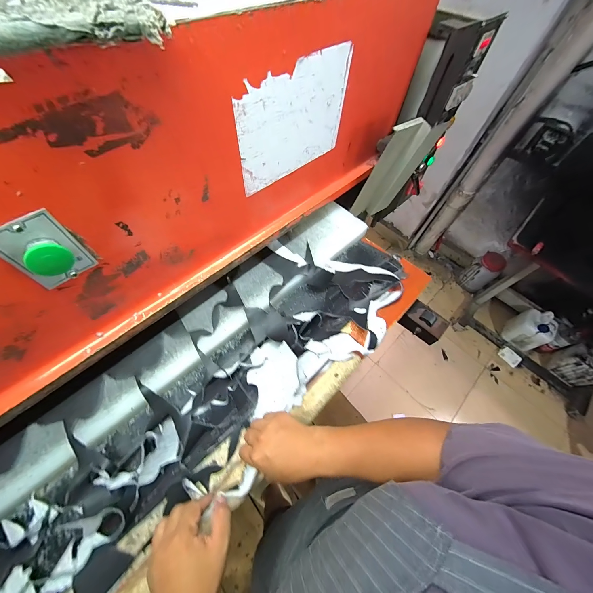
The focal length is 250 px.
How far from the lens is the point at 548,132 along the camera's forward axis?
1.179m

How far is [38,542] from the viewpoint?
35.3 cm

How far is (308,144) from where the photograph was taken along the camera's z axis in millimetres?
483

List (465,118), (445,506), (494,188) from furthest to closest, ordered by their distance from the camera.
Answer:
(494,188), (465,118), (445,506)

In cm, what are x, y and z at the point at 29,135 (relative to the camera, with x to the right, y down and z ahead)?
(-23.0, -13.9, 21.7)

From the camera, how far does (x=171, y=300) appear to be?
45.1 centimetres

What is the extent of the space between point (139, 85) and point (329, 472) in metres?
0.474

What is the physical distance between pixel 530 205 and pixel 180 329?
190.2 cm

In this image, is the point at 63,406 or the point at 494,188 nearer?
the point at 63,406

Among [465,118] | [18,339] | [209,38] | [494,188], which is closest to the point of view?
[209,38]

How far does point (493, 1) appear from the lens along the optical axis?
94.2cm

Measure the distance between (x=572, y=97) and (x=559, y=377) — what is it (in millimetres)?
1419

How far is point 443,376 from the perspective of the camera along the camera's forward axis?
5.010 ft

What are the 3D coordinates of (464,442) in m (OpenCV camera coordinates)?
(0.194, 0.168, 0.291)

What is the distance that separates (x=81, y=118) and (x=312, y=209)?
439 millimetres

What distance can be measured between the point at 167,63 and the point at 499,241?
2.045m

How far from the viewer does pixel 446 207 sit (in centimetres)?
165.9

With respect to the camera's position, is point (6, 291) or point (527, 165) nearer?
point (6, 291)

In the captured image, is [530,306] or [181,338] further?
[530,306]

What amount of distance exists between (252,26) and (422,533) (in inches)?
20.35

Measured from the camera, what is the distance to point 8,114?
20.0 centimetres

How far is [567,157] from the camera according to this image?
119.8 cm

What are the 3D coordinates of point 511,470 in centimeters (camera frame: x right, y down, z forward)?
(18.7, 15.1, 21.9)
